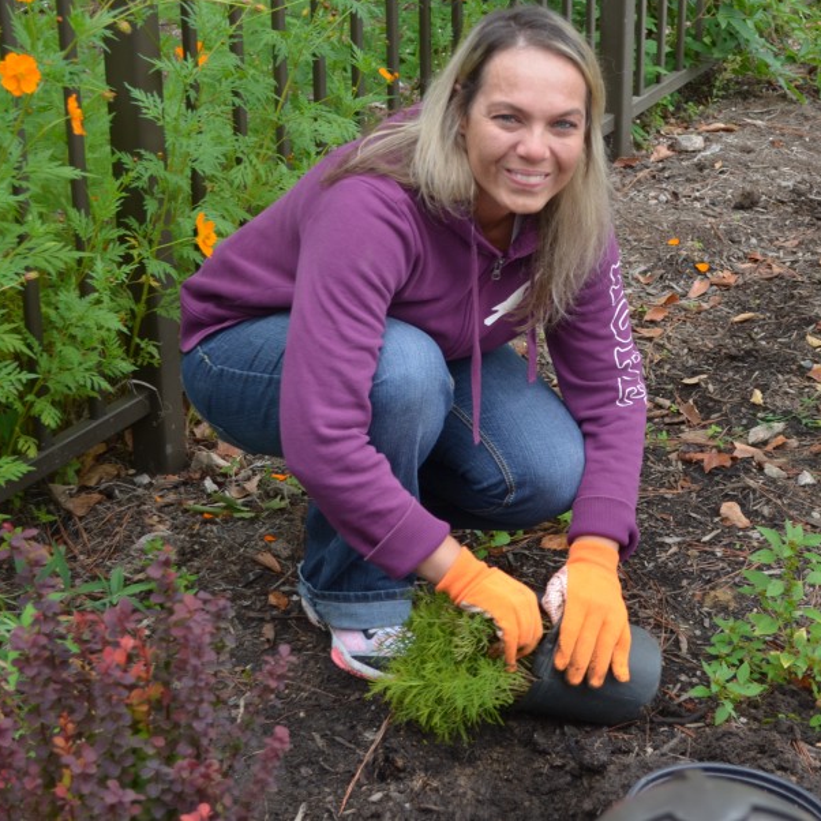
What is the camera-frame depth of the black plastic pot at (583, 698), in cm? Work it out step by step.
Edges: (532, 676), (661, 676)
Real size across the view: about 21.9 cm
Apparent size = 661 - 532 = 129 px
Focal length: about 1420 px
Depth = focal length * real size / apparent size = 1420 * 21.9 / 129 = 241.1 cm
